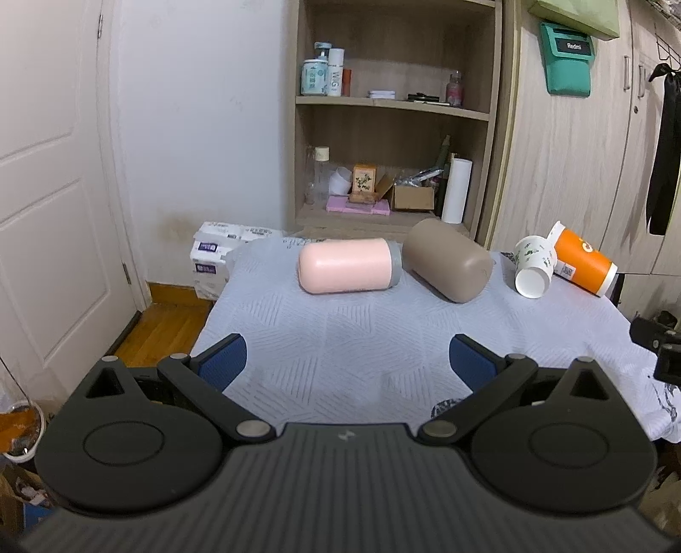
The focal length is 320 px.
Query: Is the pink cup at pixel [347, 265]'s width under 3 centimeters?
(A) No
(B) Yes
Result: (A)
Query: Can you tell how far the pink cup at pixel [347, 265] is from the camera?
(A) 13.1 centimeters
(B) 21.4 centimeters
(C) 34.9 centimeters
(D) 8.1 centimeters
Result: (C)
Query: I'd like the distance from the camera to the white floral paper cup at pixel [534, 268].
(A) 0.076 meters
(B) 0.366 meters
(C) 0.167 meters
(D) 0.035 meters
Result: (B)
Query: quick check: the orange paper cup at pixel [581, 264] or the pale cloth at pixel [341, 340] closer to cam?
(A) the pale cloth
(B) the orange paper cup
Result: (A)
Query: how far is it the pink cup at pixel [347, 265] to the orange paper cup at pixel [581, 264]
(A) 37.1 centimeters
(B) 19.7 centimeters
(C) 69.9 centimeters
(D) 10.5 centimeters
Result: (A)
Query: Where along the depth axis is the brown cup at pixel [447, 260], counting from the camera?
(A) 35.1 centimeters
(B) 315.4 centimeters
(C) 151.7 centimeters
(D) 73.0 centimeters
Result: (A)
